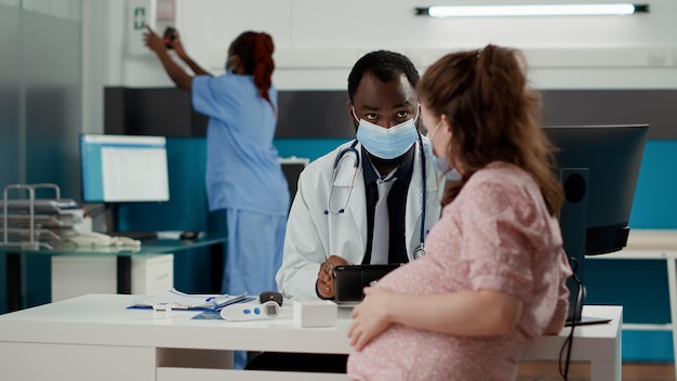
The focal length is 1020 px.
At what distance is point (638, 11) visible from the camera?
5.24m

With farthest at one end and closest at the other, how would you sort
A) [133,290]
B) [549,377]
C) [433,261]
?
[133,290], [549,377], [433,261]

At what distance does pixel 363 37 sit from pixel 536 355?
12.0ft

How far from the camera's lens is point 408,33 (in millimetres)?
5383

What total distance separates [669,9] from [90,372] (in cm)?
403

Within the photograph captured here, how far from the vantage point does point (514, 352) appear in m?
1.71

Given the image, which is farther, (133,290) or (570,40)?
(570,40)

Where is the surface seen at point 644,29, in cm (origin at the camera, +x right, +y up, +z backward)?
(157, 82, -524)

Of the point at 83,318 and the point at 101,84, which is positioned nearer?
the point at 83,318

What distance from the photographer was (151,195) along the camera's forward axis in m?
5.06

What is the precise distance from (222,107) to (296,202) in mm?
2327

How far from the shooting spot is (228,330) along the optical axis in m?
2.02

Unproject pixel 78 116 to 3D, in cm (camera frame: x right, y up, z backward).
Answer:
(-131, 37, -515)

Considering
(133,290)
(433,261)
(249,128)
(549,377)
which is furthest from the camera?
(249,128)

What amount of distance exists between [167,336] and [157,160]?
3.13m

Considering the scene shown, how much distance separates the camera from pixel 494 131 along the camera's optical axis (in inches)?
65.1

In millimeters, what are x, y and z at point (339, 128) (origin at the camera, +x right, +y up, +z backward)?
(3, 324, -5336)

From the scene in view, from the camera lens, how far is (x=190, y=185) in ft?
17.8

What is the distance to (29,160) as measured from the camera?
4648 millimetres

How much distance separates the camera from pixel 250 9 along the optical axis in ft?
18.0

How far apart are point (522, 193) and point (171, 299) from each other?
1044 mm

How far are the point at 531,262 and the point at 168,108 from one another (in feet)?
12.9
